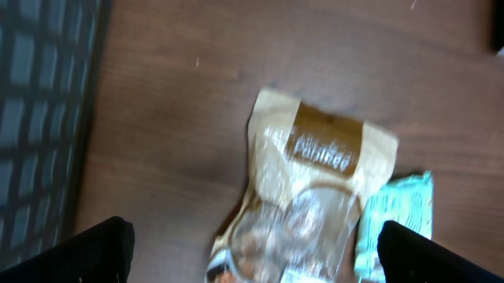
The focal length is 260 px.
Query: If a wipe transition reveals the image starting from the left edge, is the gripper revealed after or before the green packet located at x=399, y=203?
Result: Before.
Query: If we cropped this photo down to only its left half, would the green packet located at x=399, y=203 still be in it?
Result: No.
